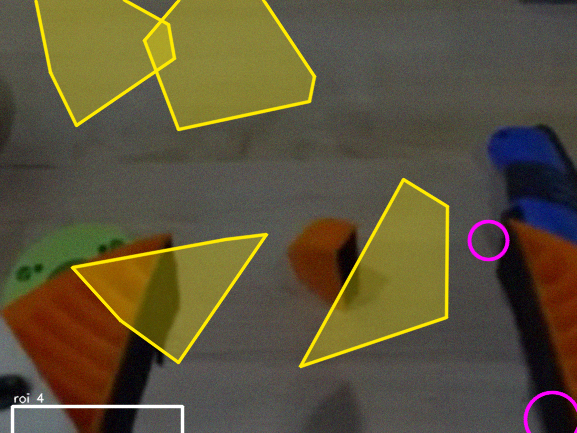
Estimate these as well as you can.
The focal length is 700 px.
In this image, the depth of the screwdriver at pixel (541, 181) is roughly 406 millimetres.
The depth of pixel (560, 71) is 481 millimetres.
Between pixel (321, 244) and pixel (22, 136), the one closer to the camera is pixel (321, 244).
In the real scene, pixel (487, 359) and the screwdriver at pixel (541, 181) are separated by 109 millimetres, point to point.
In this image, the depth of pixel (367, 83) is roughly 496 millimetres.
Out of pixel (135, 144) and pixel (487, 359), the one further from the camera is pixel (135, 144).
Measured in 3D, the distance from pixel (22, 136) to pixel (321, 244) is 267 millimetres.
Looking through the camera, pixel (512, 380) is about 395 millimetres away.
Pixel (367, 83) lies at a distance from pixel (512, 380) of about 225 millimetres.
